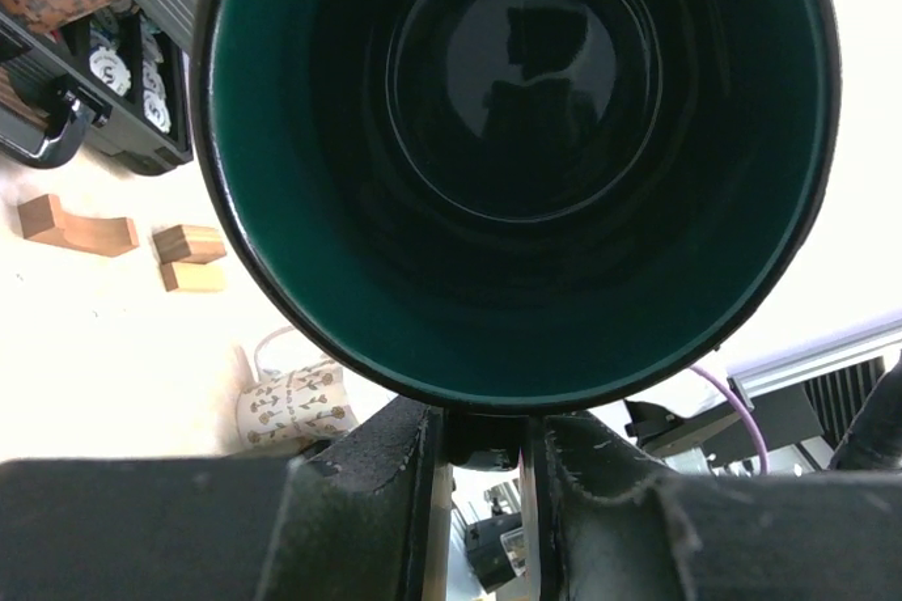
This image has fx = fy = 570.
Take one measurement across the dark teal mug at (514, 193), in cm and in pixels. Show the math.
True span ~ 9.2 cm
Edges: (211, 193), (822, 193)
Apparent span = 822 - 211 = 611 px
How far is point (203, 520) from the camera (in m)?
0.032
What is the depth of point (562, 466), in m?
0.079
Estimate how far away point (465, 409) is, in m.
0.095
